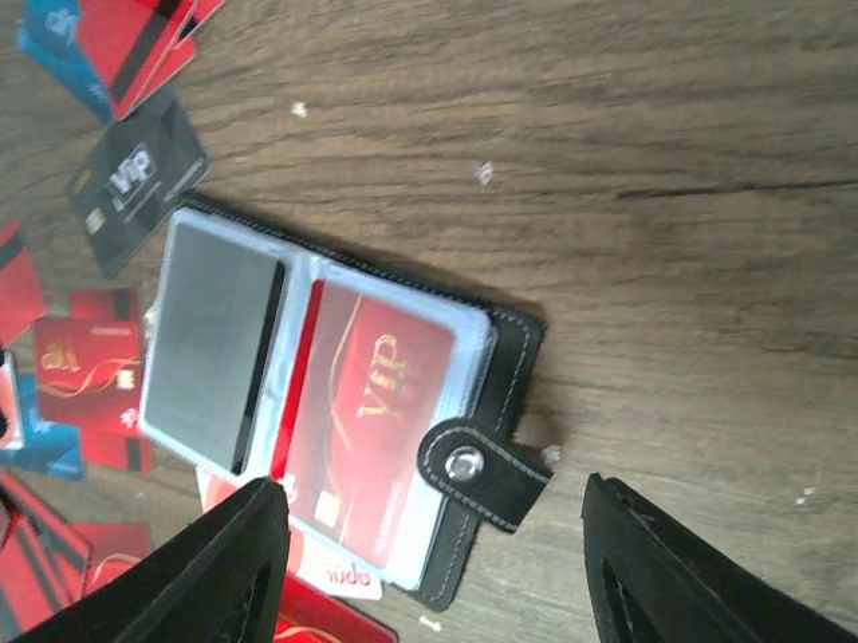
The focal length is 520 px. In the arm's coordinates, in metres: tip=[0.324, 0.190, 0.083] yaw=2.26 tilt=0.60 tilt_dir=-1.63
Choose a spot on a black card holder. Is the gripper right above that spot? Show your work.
Black card holder: at (489, 478)
Where the gripper would land: (537, 427)
Gap right in the image ≈ -0.008 m
Gap up in the image ≈ -0.011 m
Image right, in the arm's axes = (cos(yaw), sin(yaw)) = (cos(2.26), sin(2.26)) = (-0.636, 0.772)
Image up, in the arm's axes = (-sin(yaw), cos(yaw)) = (-0.772, -0.636)
Move = gap right × image right + gap up × image up = -0.008 × (-0.636, 0.772) + (-0.011) × (-0.772, -0.636) = (0.014, 0.001) m
New position = tip + move = (0.324, 0.190) + (0.014, 0.001) = (0.338, 0.191) m
Length of the move = √(0.014² + 0.001²) = 0.014 m
Lined up (within 0.02 m)? 0.014 < 0.02, so yes
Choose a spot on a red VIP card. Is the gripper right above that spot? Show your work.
Red VIP card: at (22, 300)
Where the gripper would land: (537, 427)
Gap right in the image ≈ -0.276 m
Gap up in the image ≈ 0.036 m
Image right, in the arm's axes = (cos(yaw), sin(yaw)) = (cos(2.26), sin(2.26)) = (-0.636, 0.772)
Image up, in the arm's axes = (-sin(yaw), cos(yaw)) = (-0.772, -0.636)
Move = gap right × image right + gap up × image up = -0.276 × (-0.636, 0.772) + 0.036 × (-0.772, -0.636) = (0.148, -0.236) m
New position = tip + move = (0.324, 0.190) + (0.148, -0.236) = (0.472, -0.046) m
Length of the move = √(0.148² + (-0.236)²) = 0.279 m
Lined up (within 0.02 m)? 0.279 ≥ 0.02, so no
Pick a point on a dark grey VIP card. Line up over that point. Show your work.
Dark grey VIP card: at (150, 160)
Where the gripper would land: (537, 427)
Gap right in the image ≈ -0.168 m
Gap up in the image ≈ 0.097 m
Image right, in the arm's axes = (cos(yaw), sin(yaw)) = (cos(2.26), sin(2.26)) = (-0.636, 0.772)
Image up, in the arm's axes = (-sin(yaw), cos(yaw)) = (-0.772, -0.636)
Move = gap right × image right + gap up × image up = -0.168 × (-0.636, 0.772) + 0.097 × (-0.772, -0.636) = (0.032, -0.191) m
New position = tip + move = (0.324, 0.190) + (0.032, -0.191) = (0.356, -0.001) m
Length of the move = √(0.032² + (-0.191)²) = 0.194 m
Lined up before moving (within 0.02 m)? 0.194 ≥ 0.02, so no
